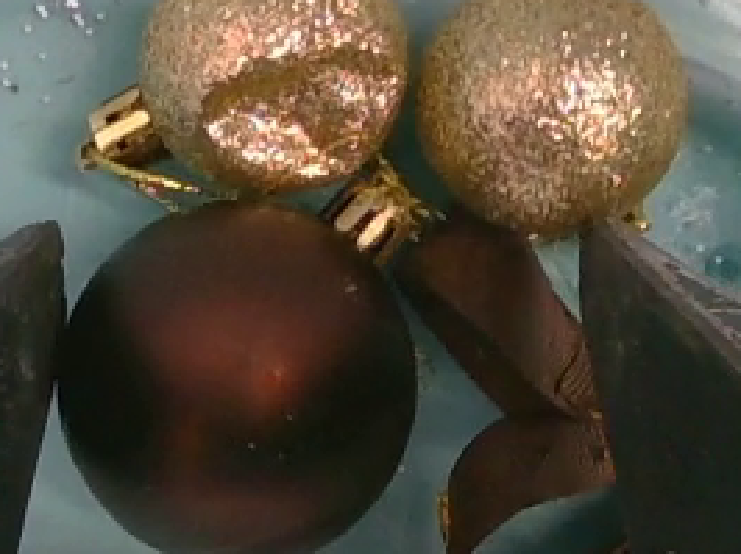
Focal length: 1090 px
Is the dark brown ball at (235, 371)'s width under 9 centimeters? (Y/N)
Y
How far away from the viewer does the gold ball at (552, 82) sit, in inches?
5.7 inches
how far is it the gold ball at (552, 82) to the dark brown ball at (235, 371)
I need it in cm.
5.6 centimeters
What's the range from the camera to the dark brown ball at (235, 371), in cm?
13.1 centimeters
